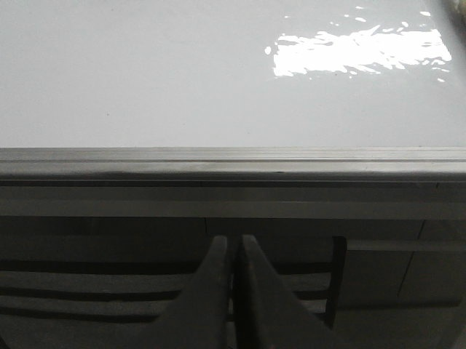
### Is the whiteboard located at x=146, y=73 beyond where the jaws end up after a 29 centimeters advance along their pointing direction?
No.

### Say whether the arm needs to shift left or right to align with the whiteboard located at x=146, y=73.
left

